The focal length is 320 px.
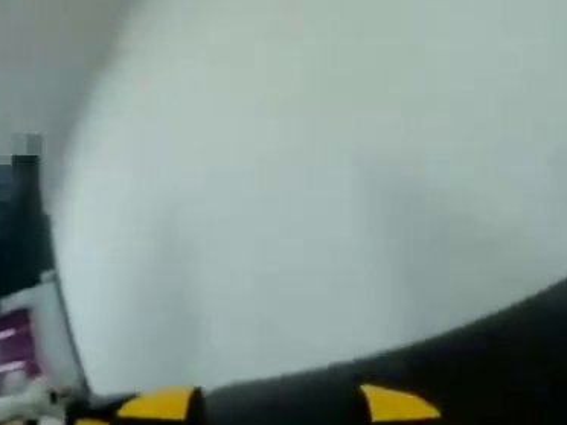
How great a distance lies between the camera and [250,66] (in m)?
0.69

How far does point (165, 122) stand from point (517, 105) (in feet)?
2.96

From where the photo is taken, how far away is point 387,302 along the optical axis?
0.52 m

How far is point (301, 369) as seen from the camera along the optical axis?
0.64m

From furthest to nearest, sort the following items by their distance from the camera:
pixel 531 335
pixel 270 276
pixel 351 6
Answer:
1. pixel 270 276
2. pixel 351 6
3. pixel 531 335

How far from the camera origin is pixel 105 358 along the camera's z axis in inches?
57.76

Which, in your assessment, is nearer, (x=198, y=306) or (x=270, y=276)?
(x=270, y=276)

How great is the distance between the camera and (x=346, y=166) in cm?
55.3

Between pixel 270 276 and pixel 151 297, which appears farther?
pixel 151 297

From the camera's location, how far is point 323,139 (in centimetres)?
57.9

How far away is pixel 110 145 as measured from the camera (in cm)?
120.8

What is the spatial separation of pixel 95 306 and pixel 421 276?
1.62 m

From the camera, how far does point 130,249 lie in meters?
1.11

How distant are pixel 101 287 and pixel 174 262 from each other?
73.5 cm

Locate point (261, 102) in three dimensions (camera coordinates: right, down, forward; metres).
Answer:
(-0.047, -0.238, 0.670)

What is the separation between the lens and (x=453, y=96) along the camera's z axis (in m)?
0.42

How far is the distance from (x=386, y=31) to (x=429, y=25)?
0.255ft

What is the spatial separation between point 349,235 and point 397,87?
267 mm

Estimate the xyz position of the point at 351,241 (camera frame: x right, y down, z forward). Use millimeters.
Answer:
(118, 50, 555)

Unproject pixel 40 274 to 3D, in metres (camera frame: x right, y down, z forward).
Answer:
(-0.553, 0.128, 0.573)

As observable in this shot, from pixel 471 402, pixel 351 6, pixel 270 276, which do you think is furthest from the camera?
pixel 270 276

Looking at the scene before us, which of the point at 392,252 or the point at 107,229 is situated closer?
the point at 392,252
